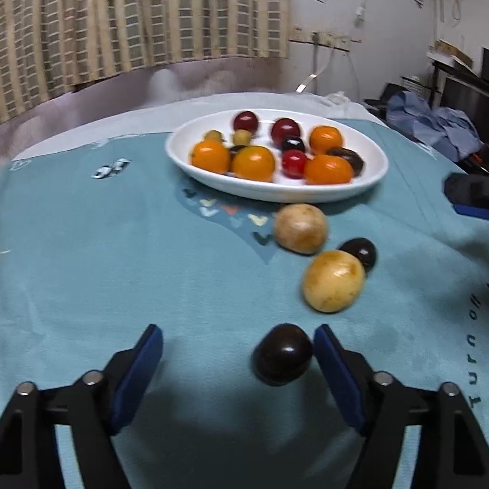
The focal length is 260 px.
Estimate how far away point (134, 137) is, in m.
0.35
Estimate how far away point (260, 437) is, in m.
0.10
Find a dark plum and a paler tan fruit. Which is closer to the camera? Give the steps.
Dark plum: at (283, 359), depth ≈ 11.3 cm
Paler tan fruit: at (300, 228), depth ≈ 16.9 cm
Depths: 11.3 < 16.9
Answer: dark plum
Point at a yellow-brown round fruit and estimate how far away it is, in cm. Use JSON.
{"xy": [334, 281], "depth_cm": 13.2}
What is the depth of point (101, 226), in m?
0.21
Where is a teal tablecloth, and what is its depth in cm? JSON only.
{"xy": [72, 267], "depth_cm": 17.5}
